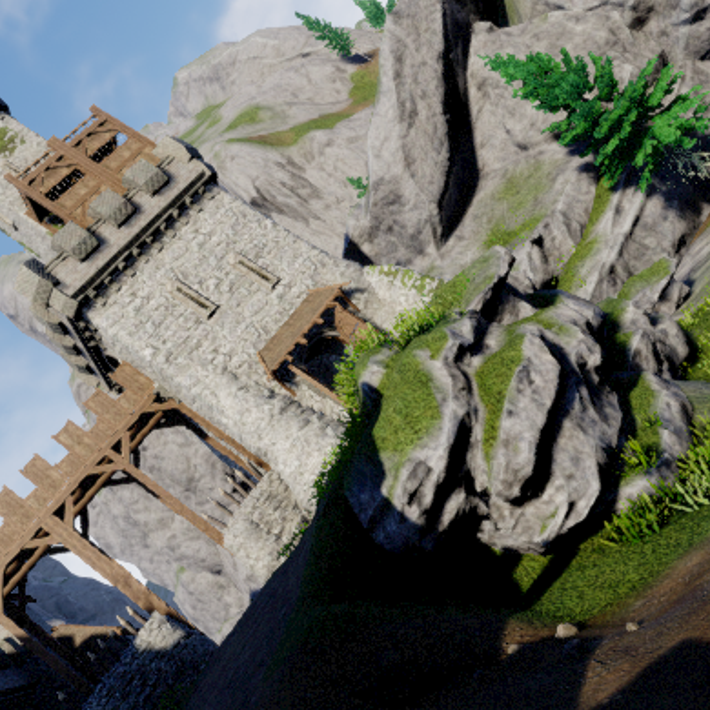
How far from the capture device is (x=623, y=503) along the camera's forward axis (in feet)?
35.7

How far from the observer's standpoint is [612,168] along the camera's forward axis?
2902cm

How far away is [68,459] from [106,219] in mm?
11766

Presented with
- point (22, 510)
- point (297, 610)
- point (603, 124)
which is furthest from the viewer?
point (603, 124)

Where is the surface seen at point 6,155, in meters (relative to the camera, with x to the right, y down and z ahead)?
(-20.76, -11.83, 32.95)

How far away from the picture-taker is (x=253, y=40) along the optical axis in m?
76.7

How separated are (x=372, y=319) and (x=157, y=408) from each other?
11443mm

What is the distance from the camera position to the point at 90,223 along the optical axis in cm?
2849

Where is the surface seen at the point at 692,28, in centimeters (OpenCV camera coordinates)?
(1658, -1623, 3127)

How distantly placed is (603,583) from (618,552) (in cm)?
96

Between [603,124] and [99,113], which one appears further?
[99,113]

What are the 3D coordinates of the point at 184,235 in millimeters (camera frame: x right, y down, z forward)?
(-8695, -6011, 28838)

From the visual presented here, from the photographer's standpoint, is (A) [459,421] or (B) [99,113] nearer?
(A) [459,421]

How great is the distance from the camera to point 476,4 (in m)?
37.5

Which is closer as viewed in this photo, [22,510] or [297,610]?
[297,610]

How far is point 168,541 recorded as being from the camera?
6371 cm

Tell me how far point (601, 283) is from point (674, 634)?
24.5m

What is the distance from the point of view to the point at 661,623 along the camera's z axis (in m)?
7.12

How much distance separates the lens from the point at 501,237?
33.7 metres

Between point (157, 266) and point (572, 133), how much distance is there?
20.6 m

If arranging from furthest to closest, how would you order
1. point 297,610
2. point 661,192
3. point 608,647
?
point 661,192
point 297,610
point 608,647

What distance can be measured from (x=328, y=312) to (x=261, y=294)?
339 cm

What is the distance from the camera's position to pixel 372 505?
11.6m
